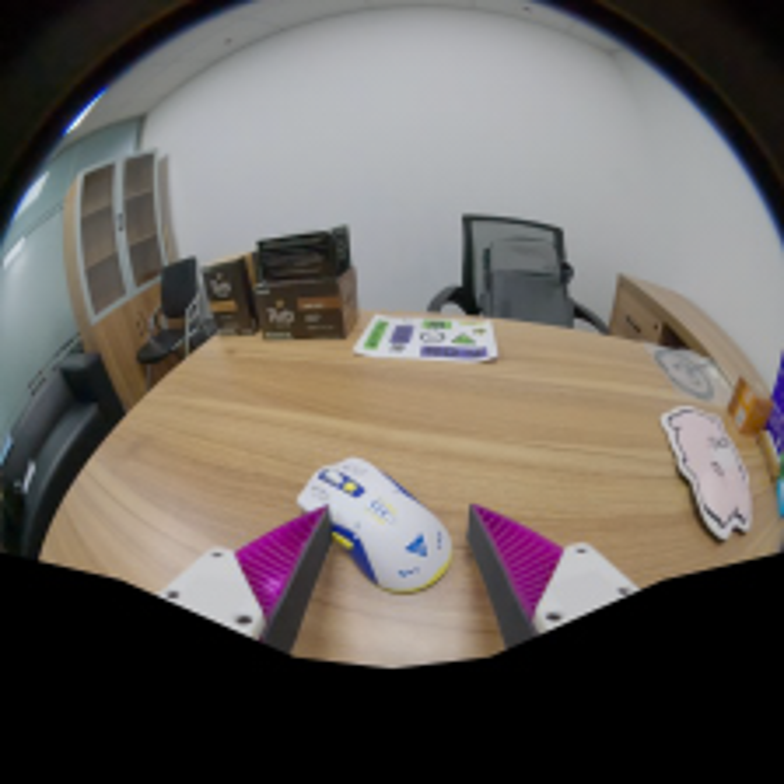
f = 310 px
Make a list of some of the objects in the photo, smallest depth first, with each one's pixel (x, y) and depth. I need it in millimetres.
1. white computer mouse: [383, 526]; 170 mm
2. black box: [323, 253]; 393 mm
3. brown cardboard box: [288, 309]; 442 mm
4. brown cardboard box: [225, 281]; 447 mm
5. white sticker sheet: [446, 337]; 450 mm
6. black chair: [512, 267]; 946 mm
7. black chair: [180, 281]; 1560 mm

